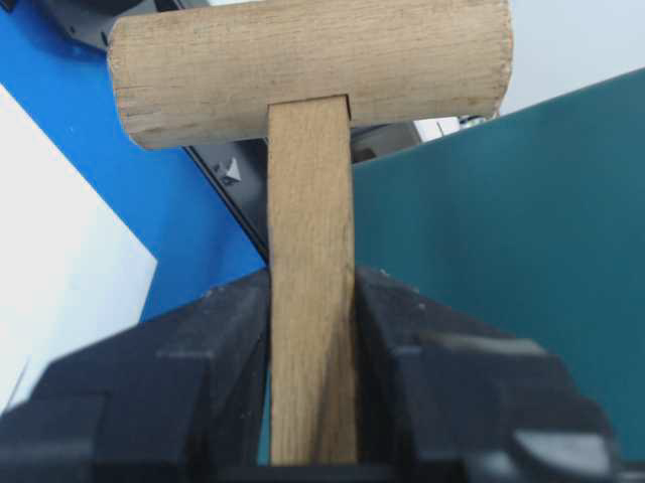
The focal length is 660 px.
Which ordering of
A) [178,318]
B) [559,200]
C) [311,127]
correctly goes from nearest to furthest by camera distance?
[178,318], [311,127], [559,200]

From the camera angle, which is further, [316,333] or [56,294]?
[56,294]

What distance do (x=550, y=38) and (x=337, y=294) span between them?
4.456 ft

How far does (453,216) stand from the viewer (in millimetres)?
622

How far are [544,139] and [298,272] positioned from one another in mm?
542

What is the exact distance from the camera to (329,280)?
147 mm

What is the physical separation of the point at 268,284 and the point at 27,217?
0.322m

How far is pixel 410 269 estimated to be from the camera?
60.5 cm

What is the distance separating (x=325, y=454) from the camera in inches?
5.54

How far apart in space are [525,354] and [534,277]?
0.470 meters

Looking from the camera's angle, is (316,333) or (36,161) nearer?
(316,333)

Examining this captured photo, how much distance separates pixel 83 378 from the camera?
0.087m

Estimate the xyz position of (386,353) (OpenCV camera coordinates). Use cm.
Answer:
(1.0, 1.6, 9.9)

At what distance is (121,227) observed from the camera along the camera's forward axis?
50.0 cm

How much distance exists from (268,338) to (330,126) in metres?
0.056

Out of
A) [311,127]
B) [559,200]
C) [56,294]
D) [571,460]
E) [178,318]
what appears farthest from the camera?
[559,200]

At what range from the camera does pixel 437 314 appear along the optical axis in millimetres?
115

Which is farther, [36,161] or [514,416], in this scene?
[36,161]

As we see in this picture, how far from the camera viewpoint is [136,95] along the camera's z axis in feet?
0.560

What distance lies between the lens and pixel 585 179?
0.578 m

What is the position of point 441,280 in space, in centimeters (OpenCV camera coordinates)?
(11.0, 2.6, 58.1)

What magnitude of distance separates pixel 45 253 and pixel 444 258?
0.338m

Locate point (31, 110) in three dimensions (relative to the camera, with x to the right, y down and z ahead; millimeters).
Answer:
(-198, -97, 451)
